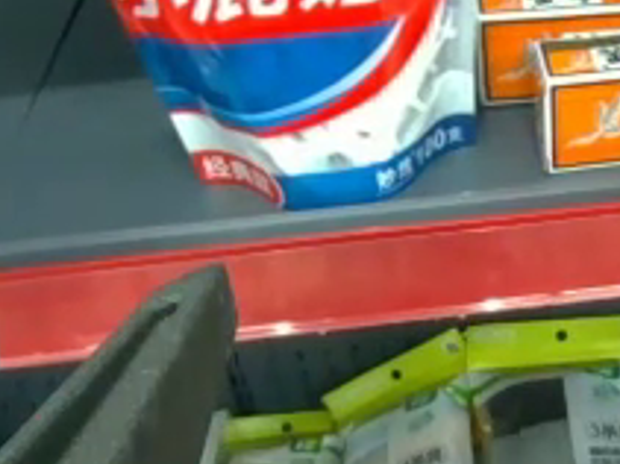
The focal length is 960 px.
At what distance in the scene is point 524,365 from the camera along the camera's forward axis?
2.450 ft

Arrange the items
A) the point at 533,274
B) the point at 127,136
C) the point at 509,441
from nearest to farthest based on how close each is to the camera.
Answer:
the point at 533,274 < the point at 127,136 < the point at 509,441

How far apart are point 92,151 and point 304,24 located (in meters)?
0.152

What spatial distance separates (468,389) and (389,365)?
0.243ft

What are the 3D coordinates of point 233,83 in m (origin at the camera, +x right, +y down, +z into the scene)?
(-0.025, -0.053, 0.375)

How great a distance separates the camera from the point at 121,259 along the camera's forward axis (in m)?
0.403

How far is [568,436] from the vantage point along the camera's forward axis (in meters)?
0.669

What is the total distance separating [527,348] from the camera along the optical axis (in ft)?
2.479

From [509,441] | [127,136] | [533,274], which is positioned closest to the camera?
[533,274]

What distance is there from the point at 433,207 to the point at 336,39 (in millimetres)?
73

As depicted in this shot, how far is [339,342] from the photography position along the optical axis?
31.90 inches

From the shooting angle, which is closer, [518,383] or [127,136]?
[127,136]

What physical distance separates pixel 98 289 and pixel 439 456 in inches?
14.79

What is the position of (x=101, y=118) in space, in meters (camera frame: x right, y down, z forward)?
(-0.094, -0.051, 0.499)

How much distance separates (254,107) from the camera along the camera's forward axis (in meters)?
0.378

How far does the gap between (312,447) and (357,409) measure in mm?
47

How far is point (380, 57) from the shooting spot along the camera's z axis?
1.205ft

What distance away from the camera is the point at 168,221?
410 millimetres

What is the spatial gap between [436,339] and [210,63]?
1.502 feet

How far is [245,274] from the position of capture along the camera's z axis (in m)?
0.393

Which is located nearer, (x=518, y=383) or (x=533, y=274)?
(x=533, y=274)

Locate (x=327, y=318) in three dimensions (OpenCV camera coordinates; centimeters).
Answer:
(0.8, 3.5, 39.3)
